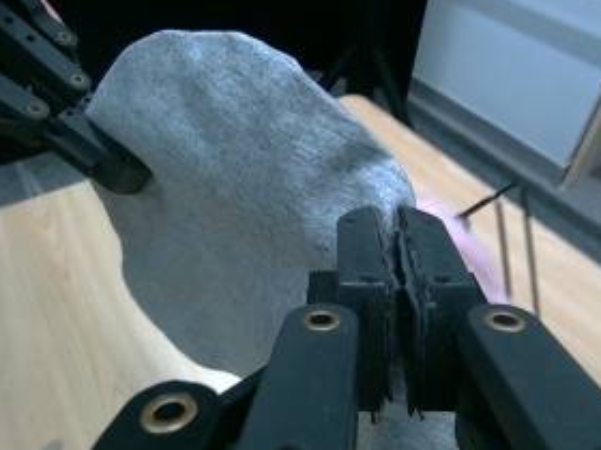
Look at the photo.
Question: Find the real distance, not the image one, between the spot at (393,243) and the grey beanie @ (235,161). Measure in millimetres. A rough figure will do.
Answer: 61 mm

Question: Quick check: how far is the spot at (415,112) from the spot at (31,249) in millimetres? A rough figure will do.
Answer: 1543 mm

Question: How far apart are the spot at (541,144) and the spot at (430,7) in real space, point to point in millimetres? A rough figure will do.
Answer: 646 mm

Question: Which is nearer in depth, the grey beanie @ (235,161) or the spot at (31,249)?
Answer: The grey beanie @ (235,161)

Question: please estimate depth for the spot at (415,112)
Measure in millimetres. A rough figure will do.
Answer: 1788 mm

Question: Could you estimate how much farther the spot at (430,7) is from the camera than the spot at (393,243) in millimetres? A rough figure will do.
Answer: 1532 mm

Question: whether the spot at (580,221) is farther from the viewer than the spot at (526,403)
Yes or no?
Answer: Yes

